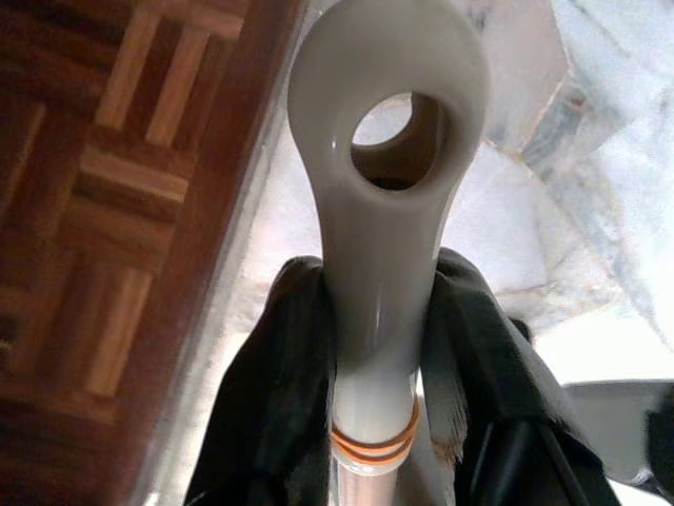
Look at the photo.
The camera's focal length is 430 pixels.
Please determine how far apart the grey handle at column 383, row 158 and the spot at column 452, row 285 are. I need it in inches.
1 inch
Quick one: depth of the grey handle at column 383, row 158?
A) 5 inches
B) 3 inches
B
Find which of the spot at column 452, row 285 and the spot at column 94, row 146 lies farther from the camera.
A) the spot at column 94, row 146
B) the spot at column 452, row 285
A
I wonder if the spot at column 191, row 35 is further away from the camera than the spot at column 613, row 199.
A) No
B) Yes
A
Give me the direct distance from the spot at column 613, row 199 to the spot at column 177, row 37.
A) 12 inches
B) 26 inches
B
